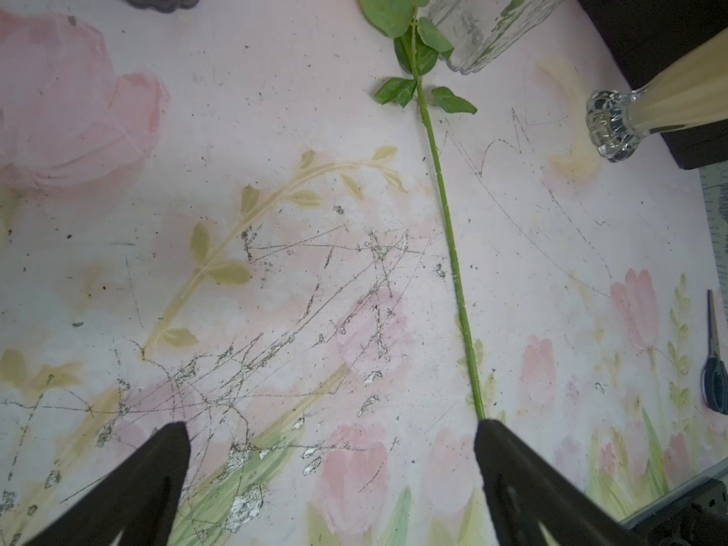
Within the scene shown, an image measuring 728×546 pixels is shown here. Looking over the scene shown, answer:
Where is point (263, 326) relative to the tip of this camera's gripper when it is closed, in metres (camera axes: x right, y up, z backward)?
(-0.062, 0.013, -0.116)

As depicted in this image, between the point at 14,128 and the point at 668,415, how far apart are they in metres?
0.708

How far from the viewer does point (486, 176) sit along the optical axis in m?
0.333

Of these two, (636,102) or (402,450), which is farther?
(636,102)

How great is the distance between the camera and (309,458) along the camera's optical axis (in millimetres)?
219

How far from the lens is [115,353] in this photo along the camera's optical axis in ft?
0.555

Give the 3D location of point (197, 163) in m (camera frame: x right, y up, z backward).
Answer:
(-0.116, 0.071, -0.200)

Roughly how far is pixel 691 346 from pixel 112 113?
2.395 ft

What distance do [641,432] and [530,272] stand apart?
0.819 feet

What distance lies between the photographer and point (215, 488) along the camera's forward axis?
18.9 centimetres

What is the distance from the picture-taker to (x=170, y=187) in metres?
0.191

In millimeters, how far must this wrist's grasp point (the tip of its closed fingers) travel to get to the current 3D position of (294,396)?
133

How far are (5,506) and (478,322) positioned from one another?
0.344 meters

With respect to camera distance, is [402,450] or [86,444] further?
[402,450]

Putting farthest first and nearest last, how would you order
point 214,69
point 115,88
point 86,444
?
point 214,69 > point 115,88 > point 86,444

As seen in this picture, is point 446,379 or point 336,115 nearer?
point 336,115

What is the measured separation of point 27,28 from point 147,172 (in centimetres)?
10.1

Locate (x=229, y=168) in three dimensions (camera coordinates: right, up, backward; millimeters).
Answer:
(-98, 70, -210)

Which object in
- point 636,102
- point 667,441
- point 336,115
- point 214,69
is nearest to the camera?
point 214,69

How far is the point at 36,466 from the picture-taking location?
0.486 feet

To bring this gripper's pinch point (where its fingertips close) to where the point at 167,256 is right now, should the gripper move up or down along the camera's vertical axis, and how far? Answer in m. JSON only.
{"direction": "up", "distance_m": 0.058}

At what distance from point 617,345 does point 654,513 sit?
182mm

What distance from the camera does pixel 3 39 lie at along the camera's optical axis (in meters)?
0.154

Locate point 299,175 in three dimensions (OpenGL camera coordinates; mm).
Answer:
(-52, 72, -235)

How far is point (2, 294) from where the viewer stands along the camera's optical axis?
0.480 ft

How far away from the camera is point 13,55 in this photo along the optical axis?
0.156m

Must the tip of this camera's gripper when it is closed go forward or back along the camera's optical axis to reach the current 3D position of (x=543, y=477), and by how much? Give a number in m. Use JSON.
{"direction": "back", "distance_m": 0.020}
